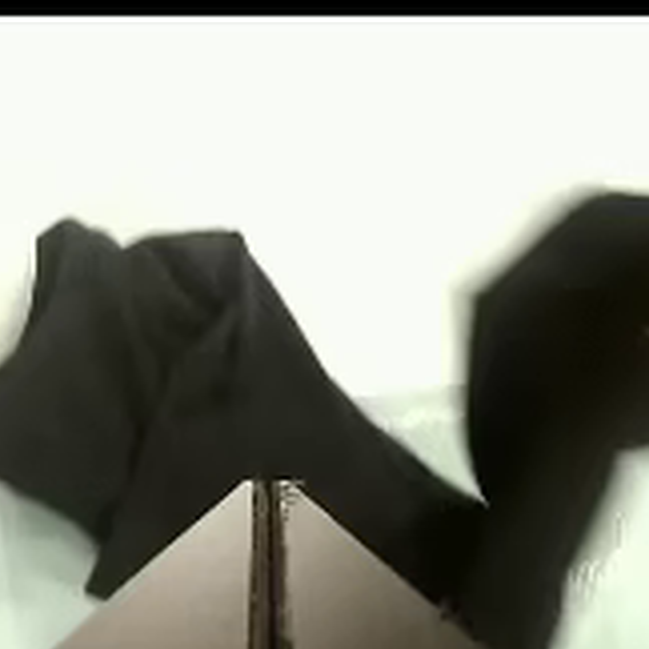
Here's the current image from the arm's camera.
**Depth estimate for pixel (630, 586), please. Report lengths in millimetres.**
637 millimetres

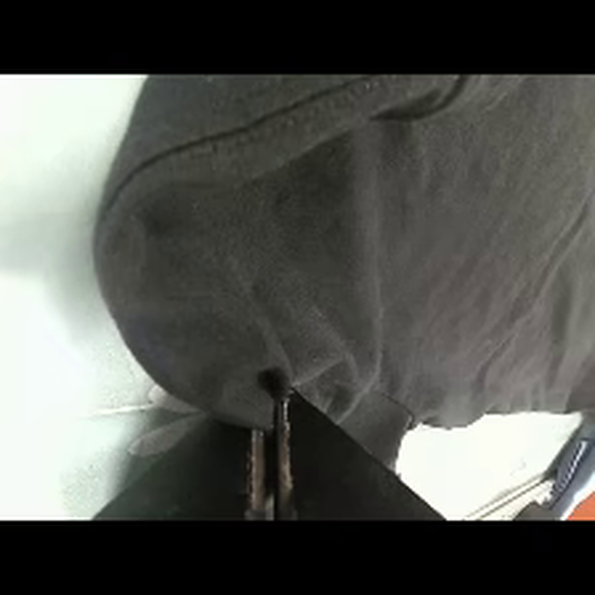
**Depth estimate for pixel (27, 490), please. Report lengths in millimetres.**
180 millimetres

